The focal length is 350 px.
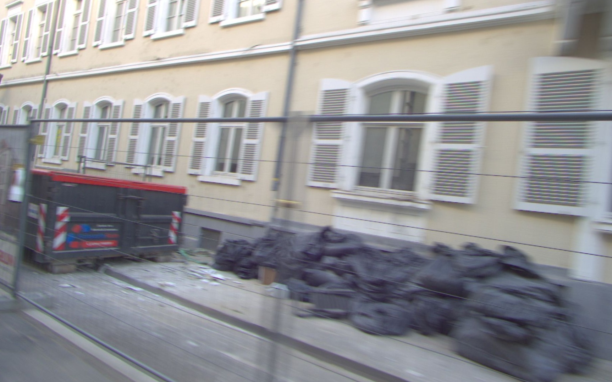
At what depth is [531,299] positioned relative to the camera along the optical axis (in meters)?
4.24

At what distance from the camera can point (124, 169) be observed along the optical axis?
1082cm

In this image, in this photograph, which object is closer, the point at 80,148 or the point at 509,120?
the point at 509,120

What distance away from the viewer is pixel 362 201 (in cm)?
651

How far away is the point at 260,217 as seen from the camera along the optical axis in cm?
793

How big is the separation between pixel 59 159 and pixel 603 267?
1601cm

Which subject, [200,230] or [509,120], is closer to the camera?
[509,120]

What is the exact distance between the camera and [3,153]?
4315 mm

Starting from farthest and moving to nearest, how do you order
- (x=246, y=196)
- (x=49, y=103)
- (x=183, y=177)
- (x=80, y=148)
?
(x=49, y=103)
(x=80, y=148)
(x=183, y=177)
(x=246, y=196)

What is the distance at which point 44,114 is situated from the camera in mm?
13933

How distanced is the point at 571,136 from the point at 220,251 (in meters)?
6.94

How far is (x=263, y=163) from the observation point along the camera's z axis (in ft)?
26.5

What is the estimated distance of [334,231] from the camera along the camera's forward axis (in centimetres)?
682

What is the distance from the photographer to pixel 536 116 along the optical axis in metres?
1.33

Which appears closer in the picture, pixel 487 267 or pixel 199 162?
pixel 487 267

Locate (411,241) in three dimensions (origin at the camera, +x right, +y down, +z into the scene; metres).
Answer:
(1.85, 0.86, 6.07)

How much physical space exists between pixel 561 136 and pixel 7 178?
24.0ft

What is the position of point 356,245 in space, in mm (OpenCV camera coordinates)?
(888, 939, 6144)

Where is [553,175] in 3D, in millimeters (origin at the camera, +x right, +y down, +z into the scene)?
(3612, -220, 5034)

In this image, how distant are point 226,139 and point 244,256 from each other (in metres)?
3.66

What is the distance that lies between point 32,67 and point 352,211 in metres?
15.7

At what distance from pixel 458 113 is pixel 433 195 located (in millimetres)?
4753

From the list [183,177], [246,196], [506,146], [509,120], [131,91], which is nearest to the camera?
[509,120]
